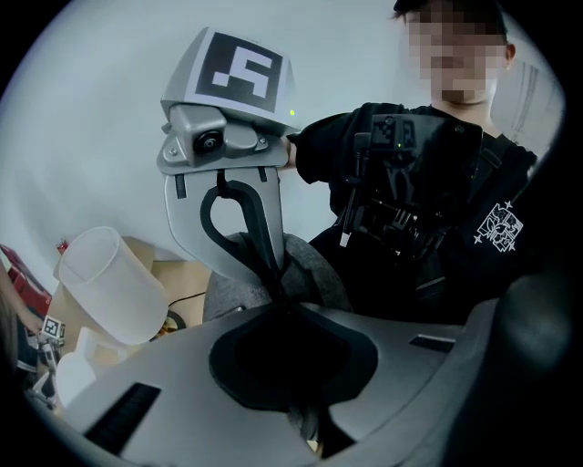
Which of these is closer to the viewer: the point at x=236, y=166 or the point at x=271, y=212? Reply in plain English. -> Between the point at x=271, y=212 and the point at x=236, y=166, the nearer to the camera turns out to be the point at x=236, y=166.
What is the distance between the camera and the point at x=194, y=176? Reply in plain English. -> The distance between the camera and the point at x=194, y=176 comes out to 90 mm.
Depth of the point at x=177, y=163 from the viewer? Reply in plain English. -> As far as I can tell, the point at x=177, y=163 is 76 mm from the camera.
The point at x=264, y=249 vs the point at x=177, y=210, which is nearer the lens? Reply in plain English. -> Checking the point at x=264, y=249 against the point at x=177, y=210, the one with less depth is the point at x=177, y=210.
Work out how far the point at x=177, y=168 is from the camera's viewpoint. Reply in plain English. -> Looking through the camera, the point at x=177, y=168 is about 78 mm away.
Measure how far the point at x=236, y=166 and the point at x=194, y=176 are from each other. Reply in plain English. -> The straight-line distance between the point at x=236, y=166 and the point at x=194, y=176 is 35 mm.
